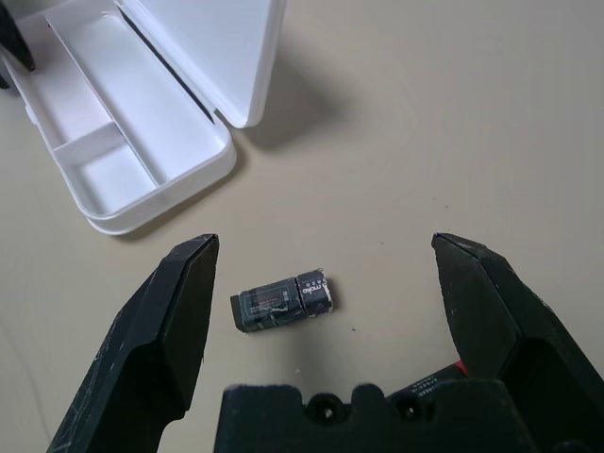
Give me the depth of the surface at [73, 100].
The surface at [73, 100] sits about 9.4 inches away.

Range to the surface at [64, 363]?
It's about 6.6 inches away.

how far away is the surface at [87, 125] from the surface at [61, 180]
Straight line: 1.5 inches.

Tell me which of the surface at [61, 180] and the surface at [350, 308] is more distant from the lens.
The surface at [61, 180], it's more distant.

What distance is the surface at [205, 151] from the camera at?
Maybe 8.3 inches.

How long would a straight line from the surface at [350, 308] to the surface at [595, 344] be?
~4.0 inches

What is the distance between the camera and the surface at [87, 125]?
It's roughly 9.0 inches from the lens.

